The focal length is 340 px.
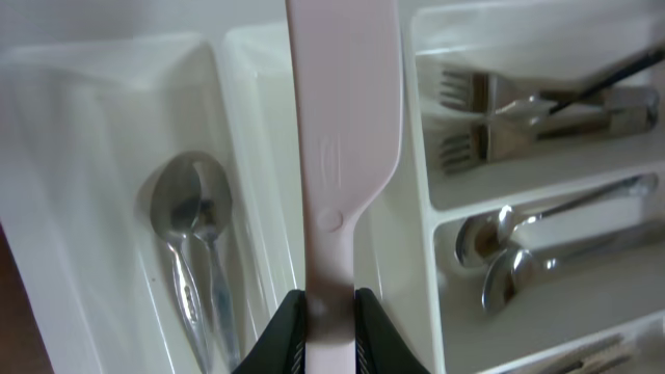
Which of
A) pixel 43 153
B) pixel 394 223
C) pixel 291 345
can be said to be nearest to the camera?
pixel 291 345

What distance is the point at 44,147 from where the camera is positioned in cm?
14.0

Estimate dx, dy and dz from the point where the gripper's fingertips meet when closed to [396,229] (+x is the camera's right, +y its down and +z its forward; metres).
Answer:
(0.035, -0.011, 0.090)

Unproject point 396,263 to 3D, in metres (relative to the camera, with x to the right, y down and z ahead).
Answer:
(0.035, 0.043, 0.192)

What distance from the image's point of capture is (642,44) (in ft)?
0.78

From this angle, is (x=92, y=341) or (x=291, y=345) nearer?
(x=291, y=345)

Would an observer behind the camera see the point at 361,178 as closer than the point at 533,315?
Yes

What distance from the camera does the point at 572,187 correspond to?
7.66 inches

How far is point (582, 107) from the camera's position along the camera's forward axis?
0.753 ft

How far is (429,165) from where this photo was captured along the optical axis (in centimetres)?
20.9

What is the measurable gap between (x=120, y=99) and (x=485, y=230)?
224mm

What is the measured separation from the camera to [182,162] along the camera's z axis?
180 millimetres

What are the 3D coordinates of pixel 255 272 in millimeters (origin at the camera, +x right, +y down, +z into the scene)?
(-46, 50, 198)

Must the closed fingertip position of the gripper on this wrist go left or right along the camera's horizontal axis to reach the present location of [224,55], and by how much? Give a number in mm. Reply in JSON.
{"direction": "left", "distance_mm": 46}

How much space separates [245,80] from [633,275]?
31.4 cm

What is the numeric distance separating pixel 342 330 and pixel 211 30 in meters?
0.12

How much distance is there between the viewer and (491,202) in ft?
0.59

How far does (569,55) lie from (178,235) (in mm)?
272

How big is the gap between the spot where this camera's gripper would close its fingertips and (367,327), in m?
0.03

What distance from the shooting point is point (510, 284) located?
23.3cm

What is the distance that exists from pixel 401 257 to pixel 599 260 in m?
0.19

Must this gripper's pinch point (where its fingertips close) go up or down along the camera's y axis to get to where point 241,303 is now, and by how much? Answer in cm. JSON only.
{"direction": "down", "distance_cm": 3.4}

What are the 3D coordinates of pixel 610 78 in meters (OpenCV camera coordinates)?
(0.193, -0.076, 0.233)

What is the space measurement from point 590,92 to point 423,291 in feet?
0.61

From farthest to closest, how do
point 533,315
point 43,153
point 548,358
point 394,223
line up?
1. point 533,315
2. point 548,358
3. point 394,223
4. point 43,153

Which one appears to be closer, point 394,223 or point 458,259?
point 394,223

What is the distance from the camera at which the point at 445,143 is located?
209 millimetres
